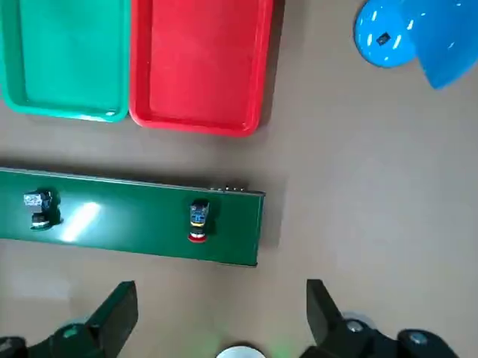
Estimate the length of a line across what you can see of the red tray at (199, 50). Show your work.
Real span: about 25.9 cm
Opposite edges: (131, 64), (265, 68)
Span in the image = sqrt((265 - 131)^2 + (68 - 64)^2) = 134 px
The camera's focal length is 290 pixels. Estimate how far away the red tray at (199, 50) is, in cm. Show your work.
Distance = focal length * real span / span in the image = 290 * 25.9 / 134 = 56.1 cm
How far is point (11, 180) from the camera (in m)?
0.583
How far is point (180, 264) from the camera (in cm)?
68.5
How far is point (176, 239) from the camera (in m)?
0.597
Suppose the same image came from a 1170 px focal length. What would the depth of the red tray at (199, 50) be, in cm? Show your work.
Distance = focal length * real span / span in the image = 1170 * 25.9 / 134 = 226.1 cm
